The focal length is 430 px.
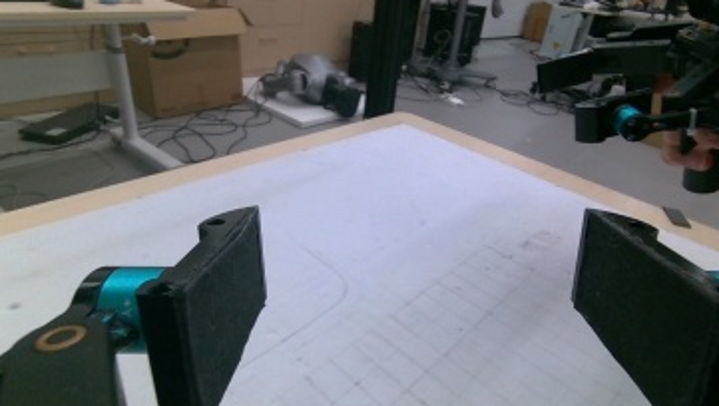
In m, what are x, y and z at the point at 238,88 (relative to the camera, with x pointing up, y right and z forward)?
(0.664, -0.703, 2.552)

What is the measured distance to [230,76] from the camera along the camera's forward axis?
2478mm

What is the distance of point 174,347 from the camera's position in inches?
2.58

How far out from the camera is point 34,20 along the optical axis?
1.175 metres

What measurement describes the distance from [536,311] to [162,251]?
30.0 cm

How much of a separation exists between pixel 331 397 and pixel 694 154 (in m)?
0.287

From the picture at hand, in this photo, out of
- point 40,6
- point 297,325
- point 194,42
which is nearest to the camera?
point 297,325

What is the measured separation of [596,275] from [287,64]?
2.735 m

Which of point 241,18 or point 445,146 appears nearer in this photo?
point 445,146

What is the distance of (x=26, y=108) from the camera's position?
2.127 meters

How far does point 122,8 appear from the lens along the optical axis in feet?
4.403

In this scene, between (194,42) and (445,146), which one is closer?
(445,146)

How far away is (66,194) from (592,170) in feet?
7.944

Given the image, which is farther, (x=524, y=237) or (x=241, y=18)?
(x=241, y=18)

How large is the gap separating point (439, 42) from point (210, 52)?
2076 mm

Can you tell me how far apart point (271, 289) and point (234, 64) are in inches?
93.96

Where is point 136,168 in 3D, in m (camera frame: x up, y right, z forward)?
(0.143, -0.917, 1.815)

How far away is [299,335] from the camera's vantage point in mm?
289

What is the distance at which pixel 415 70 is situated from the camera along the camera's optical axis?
359.7cm

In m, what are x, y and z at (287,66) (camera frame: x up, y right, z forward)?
(0.816, -0.427, 2.625)

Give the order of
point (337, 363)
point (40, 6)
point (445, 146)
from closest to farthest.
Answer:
point (337, 363)
point (445, 146)
point (40, 6)

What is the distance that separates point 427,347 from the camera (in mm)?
289

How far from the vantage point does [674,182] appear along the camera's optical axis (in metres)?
2.255
